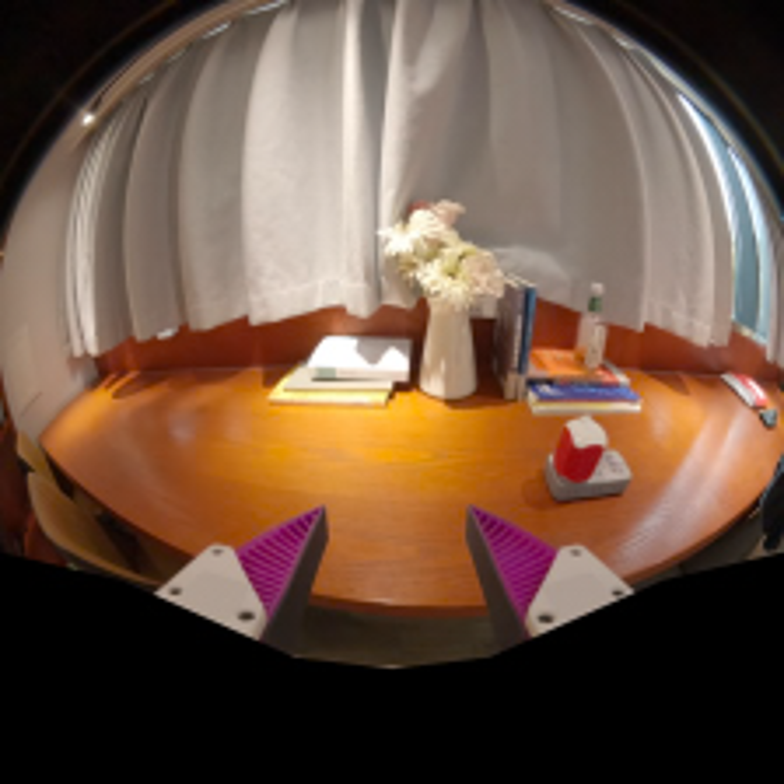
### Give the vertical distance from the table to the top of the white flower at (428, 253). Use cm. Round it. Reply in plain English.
Its top is 38 centimeters up.

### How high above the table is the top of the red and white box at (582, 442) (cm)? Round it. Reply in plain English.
Its top is 11 centimeters up.

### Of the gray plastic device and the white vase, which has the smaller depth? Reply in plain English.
I'd say the gray plastic device.

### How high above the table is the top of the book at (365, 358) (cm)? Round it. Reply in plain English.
Its top is 8 centimeters up.

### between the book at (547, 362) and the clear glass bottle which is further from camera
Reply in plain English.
The book is deeper.

